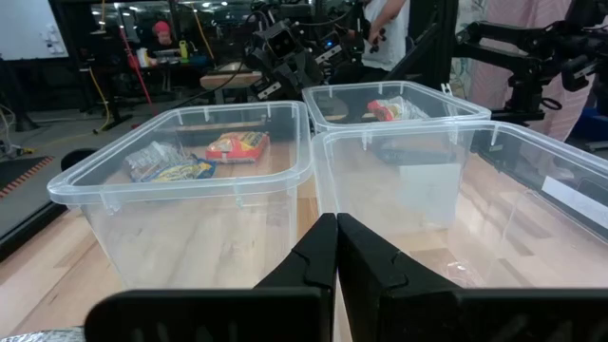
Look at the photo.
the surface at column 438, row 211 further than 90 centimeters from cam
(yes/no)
No

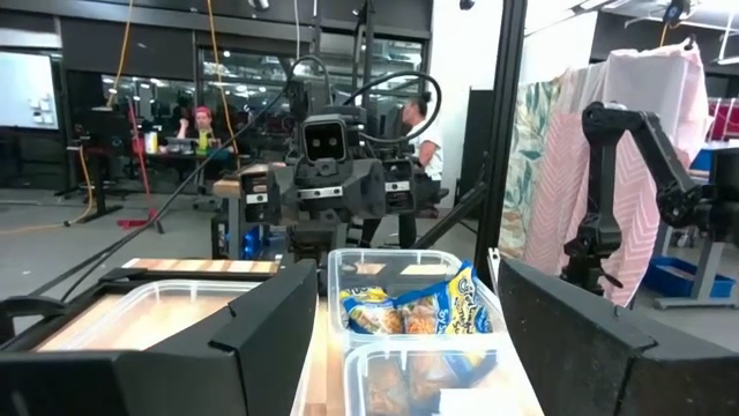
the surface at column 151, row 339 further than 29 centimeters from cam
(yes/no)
Yes

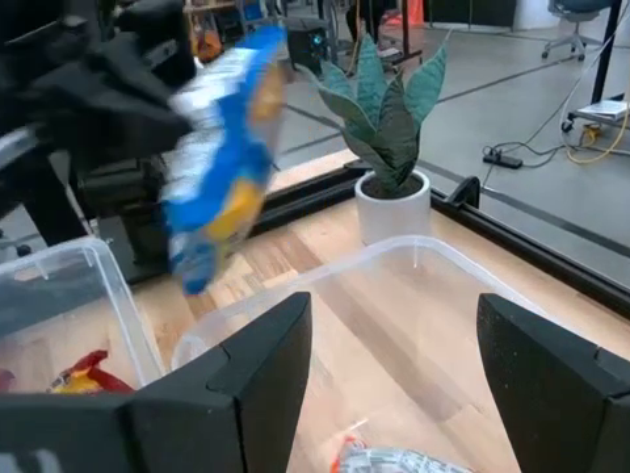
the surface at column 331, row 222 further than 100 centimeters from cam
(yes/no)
No

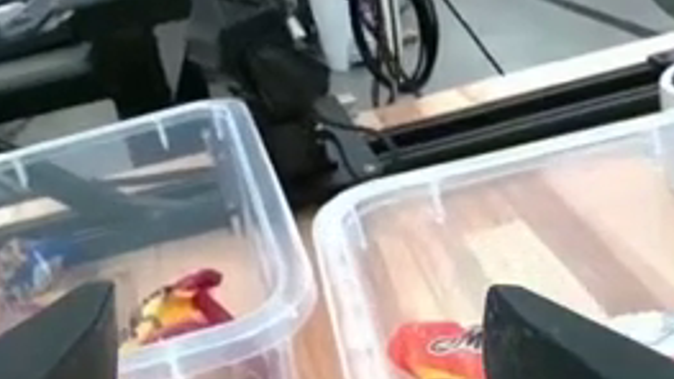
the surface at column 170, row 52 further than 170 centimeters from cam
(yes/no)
No

